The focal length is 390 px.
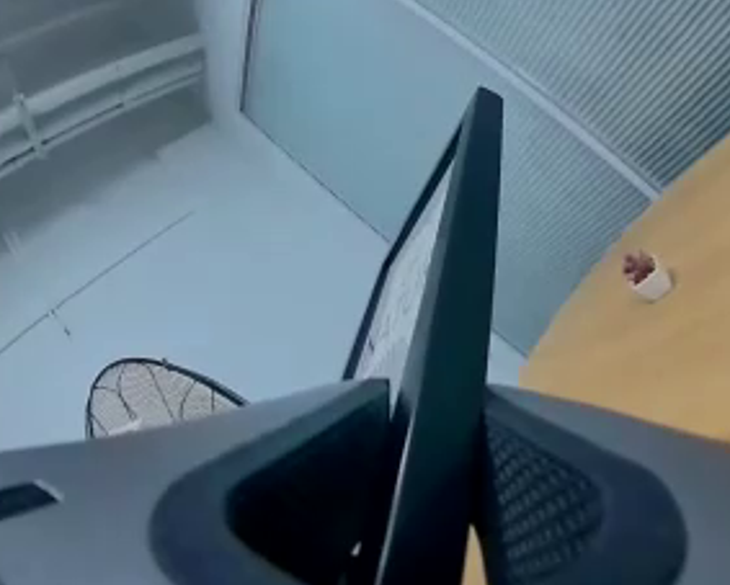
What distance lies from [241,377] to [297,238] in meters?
0.761

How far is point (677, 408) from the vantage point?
367 millimetres

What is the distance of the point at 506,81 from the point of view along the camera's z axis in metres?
1.044

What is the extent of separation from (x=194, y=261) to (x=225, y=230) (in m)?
0.231

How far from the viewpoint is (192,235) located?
198.1 centimetres

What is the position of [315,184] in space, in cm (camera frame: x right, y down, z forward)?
(-28.5, -59.8, 214.1)

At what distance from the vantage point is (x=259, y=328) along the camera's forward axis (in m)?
1.901

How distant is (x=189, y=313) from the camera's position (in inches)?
72.78

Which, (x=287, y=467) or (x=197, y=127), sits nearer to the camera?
(x=287, y=467)

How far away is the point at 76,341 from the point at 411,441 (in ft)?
6.730

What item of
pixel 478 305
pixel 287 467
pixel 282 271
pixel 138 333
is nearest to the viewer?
pixel 287 467

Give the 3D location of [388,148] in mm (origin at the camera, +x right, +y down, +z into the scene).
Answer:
(93, -616, 1593)

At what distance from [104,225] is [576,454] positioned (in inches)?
90.66

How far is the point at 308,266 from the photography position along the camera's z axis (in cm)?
205.4

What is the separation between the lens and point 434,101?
127.8cm

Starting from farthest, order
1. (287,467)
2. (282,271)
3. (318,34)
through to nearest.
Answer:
(282,271) > (318,34) > (287,467)

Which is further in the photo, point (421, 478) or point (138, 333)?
point (138, 333)

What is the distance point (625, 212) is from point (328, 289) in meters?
1.418

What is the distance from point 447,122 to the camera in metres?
1.304

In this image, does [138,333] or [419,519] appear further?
[138,333]

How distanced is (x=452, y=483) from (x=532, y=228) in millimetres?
1459

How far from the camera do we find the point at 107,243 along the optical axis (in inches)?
72.59

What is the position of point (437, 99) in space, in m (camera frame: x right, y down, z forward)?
(0.253, -0.688, 1.260)
